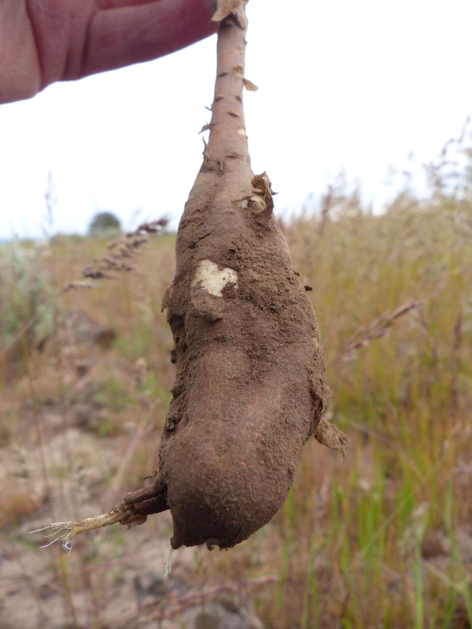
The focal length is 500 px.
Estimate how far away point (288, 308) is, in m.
0.139
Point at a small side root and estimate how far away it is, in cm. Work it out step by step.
Position in the image: (118, 515)
Endpoints: (41, 546), (166, 492)
Size in the image = √((166 − 41)² + (546 − 492)²) = 136 px
True size ≈ 3.5 cm
Distance = focal length × true size ÷ size in the image = 500 × 3.5 ÷ 136 = 12.9 cm
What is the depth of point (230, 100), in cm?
17.2
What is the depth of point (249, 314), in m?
0.137
